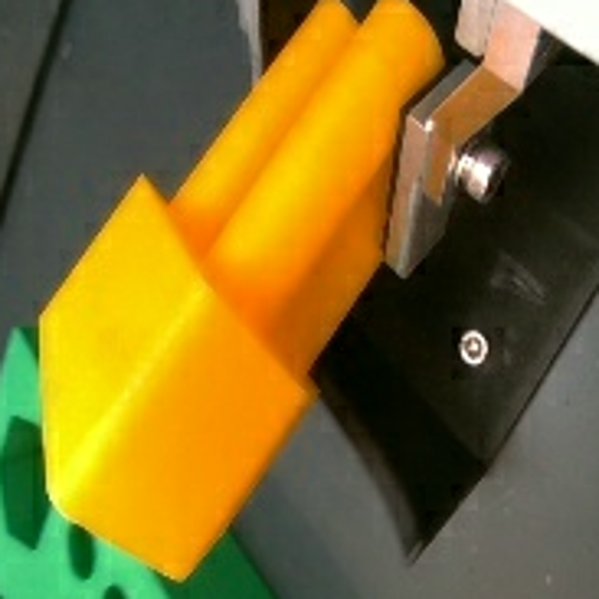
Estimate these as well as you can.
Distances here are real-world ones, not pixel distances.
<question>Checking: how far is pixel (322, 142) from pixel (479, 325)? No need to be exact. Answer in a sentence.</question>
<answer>It comes to 94 millimeters.</answer>
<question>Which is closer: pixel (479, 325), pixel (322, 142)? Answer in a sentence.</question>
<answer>Pixel (322, 142) is in front.</answer>
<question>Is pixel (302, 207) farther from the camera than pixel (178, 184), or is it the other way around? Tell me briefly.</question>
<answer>Pixel (178, 184).</answer>
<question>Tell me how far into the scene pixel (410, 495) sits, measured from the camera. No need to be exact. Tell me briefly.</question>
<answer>140 millimeters.</answer>
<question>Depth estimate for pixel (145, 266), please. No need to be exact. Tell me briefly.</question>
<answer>Somewhere near 118 millimeters.</answer>
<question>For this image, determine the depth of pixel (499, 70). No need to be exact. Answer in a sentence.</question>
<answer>The depth is 112 millimeters.</answer>
